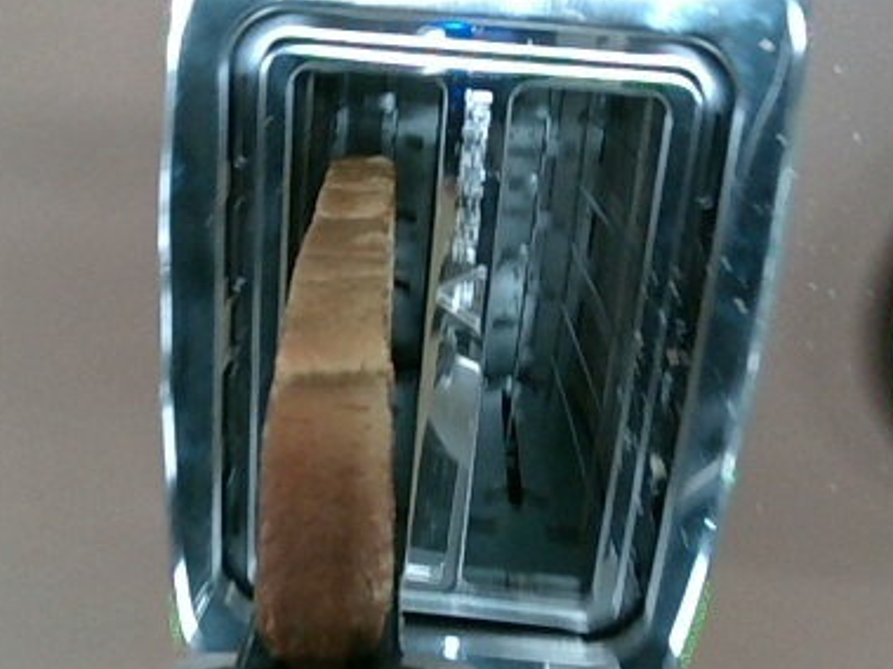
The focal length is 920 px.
Is the width of the slice above 3.8 centimeters? (Y/N)
N.
